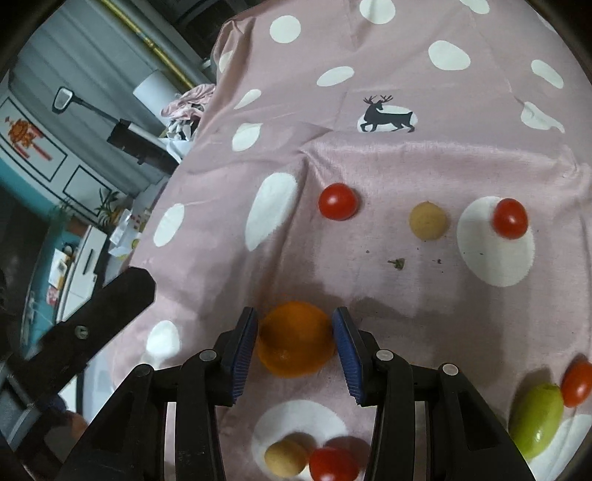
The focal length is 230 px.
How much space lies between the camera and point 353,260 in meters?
0.155

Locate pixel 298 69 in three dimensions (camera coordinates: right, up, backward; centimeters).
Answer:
(0.6, 35.8, -33.6)

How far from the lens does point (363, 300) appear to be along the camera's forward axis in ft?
0.459

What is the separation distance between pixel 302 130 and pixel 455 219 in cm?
17.6

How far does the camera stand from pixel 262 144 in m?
0.266

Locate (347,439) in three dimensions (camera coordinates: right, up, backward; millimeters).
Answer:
(31, -111, -101)

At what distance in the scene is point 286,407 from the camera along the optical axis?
126 mm

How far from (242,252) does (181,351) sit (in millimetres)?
115

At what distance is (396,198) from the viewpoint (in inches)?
6.30

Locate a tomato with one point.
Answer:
[333,464]

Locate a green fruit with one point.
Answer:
(537, 420)

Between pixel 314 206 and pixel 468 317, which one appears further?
pixel 314 206

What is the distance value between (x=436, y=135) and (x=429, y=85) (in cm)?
14.7

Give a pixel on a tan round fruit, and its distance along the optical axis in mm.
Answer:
(428, 221), 123 mm

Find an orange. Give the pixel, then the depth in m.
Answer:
(296, 342), 0.111 m

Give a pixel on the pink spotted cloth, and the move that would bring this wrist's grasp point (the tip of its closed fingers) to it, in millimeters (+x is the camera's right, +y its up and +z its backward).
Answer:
[407,155], offset (82, 109, -14)

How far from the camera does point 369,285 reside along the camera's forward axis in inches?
5.61

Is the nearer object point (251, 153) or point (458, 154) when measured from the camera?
point (458, 154)

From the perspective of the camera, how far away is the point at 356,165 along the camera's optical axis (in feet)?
0.550

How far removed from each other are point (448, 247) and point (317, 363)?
0.111 m

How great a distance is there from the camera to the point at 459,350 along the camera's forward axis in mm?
97

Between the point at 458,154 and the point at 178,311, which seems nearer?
the point at 458,154
